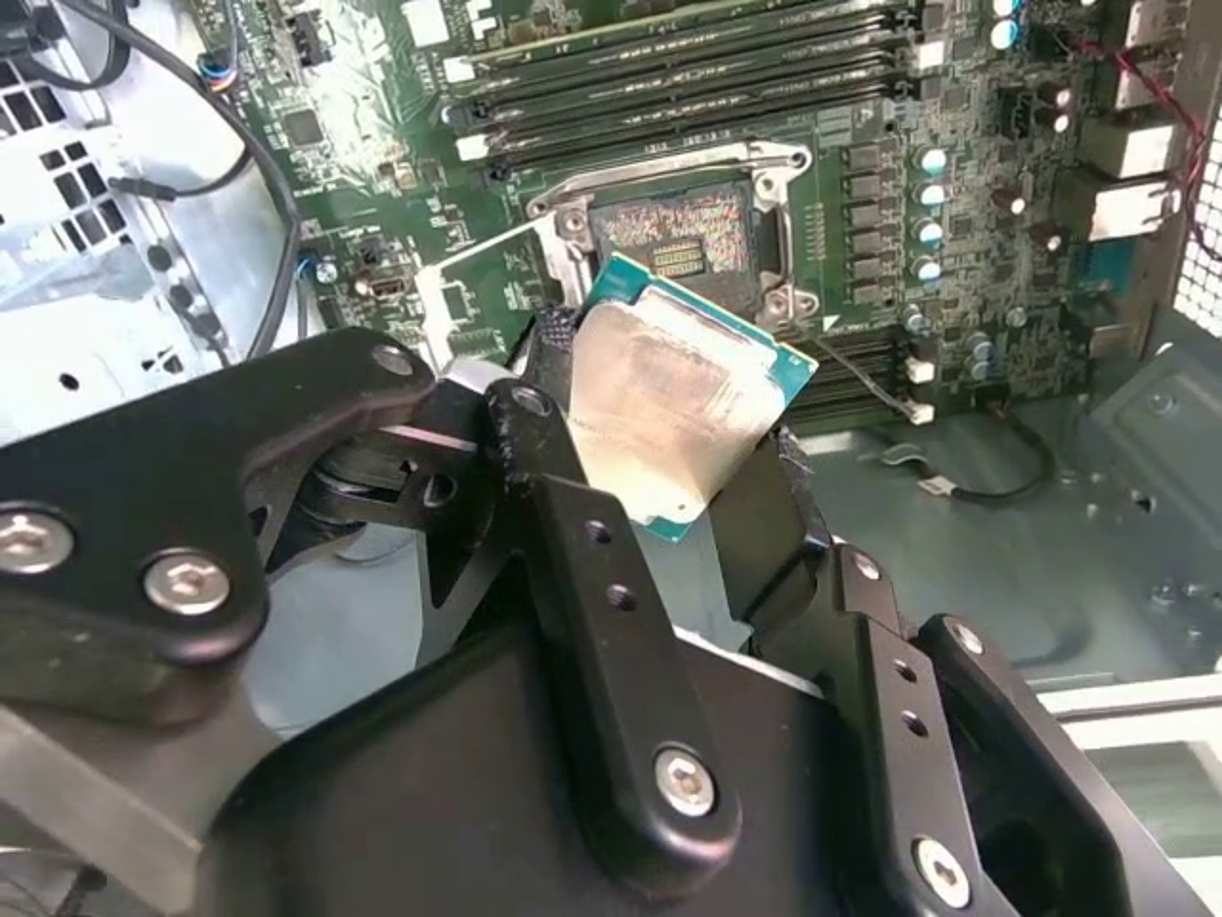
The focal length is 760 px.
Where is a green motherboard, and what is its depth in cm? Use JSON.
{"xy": [913, 125], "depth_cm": 25.9}
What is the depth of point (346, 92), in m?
0.257
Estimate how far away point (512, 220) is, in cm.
28.1
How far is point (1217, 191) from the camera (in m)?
0.227
